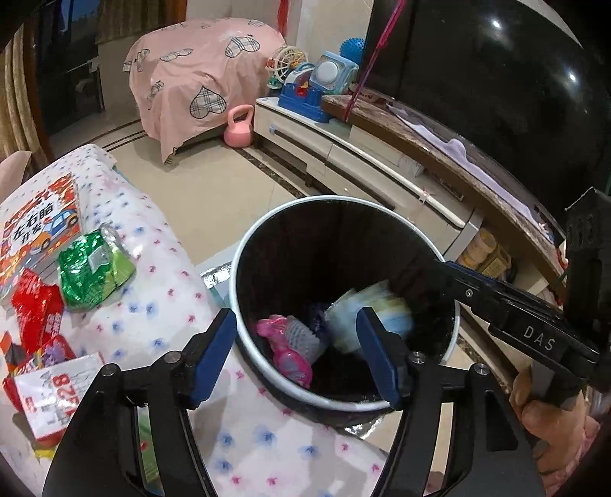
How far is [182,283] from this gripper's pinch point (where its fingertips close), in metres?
0.111

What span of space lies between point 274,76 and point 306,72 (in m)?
0.198

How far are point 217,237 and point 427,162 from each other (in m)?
0.784

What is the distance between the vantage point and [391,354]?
7.7 cm

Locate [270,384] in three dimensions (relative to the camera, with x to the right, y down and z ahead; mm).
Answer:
(-16, 94, 148)

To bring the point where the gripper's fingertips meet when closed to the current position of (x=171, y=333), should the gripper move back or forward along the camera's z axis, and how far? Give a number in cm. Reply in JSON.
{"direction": "forward", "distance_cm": 2.6}

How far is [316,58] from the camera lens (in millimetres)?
1021

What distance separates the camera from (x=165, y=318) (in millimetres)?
163

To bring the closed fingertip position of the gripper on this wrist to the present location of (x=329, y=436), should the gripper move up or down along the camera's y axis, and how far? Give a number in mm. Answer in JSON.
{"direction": "down", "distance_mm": 96}

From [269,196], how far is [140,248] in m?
0.867

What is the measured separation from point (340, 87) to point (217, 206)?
2.551ft

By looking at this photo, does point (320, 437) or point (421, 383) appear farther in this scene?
point (320, 437)

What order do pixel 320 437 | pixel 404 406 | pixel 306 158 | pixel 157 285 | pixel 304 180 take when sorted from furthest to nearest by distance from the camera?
pixel 304 180
pixel 306 158
pixel 157 285
pixel 320 437
pixel 404 406

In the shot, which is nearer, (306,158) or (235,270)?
(235,270)

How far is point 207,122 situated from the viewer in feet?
3.580

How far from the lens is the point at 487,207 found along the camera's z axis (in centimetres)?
53.0

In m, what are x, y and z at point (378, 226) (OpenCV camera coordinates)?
(0.093, -0.027, 0.248)

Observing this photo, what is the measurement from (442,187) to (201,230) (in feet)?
3.026

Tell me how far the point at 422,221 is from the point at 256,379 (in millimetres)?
759

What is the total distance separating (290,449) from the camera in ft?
0.386

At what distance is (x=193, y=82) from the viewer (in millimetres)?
896

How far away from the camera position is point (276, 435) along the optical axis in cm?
12.3

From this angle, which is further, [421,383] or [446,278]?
[446,278]

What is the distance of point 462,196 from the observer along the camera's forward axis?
67.1cm

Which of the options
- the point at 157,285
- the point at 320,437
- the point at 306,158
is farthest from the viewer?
the point at 306,158

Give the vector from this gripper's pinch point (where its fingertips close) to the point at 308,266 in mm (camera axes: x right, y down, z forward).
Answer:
(18, -16, 158)

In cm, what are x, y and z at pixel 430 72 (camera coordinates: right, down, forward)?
(51.3, -67.1, 58.0)
